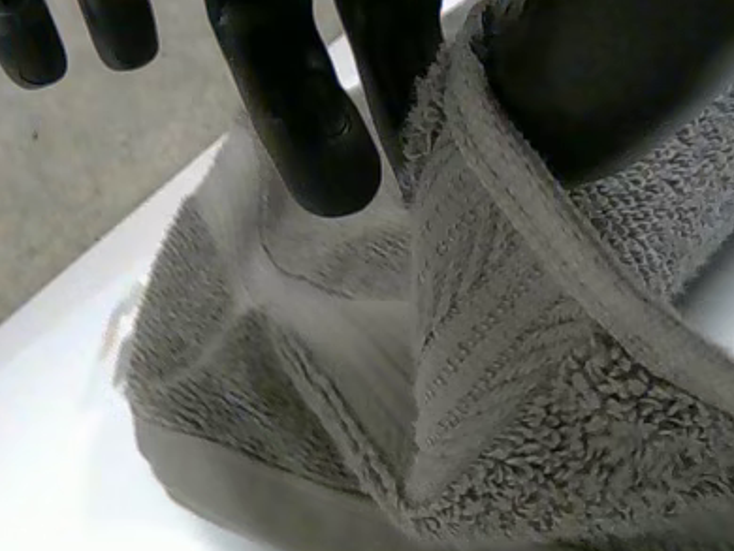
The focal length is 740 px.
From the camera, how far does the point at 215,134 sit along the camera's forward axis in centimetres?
67.6

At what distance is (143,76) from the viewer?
2.094ft

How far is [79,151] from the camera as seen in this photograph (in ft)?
2.045

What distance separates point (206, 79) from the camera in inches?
26.20

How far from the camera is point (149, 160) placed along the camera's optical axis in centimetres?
65.2

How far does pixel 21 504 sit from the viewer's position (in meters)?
0.311

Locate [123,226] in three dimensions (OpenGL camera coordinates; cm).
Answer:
(-21.0, 4.2, -63.0)

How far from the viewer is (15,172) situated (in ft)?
1.974

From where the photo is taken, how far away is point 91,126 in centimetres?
62.4

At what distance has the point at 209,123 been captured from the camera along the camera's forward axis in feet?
2.209
